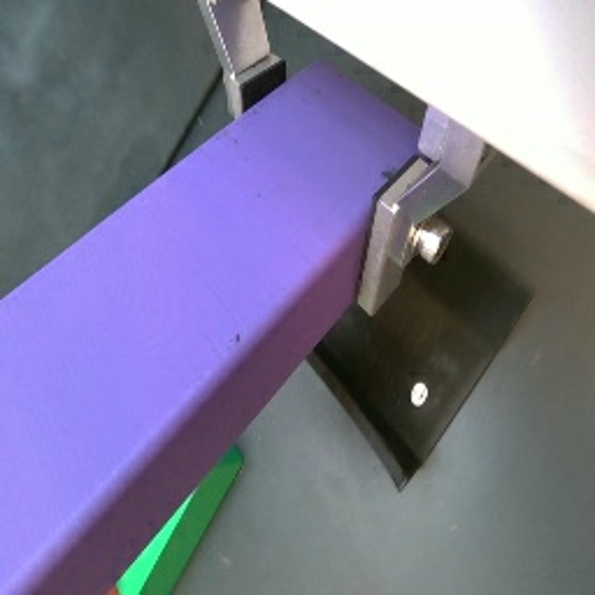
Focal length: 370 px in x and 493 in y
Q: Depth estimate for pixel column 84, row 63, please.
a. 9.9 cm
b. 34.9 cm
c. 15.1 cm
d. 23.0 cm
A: b
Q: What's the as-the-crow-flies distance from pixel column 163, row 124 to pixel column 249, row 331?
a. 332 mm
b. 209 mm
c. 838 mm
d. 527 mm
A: a
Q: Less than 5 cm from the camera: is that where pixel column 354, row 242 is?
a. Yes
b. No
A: b
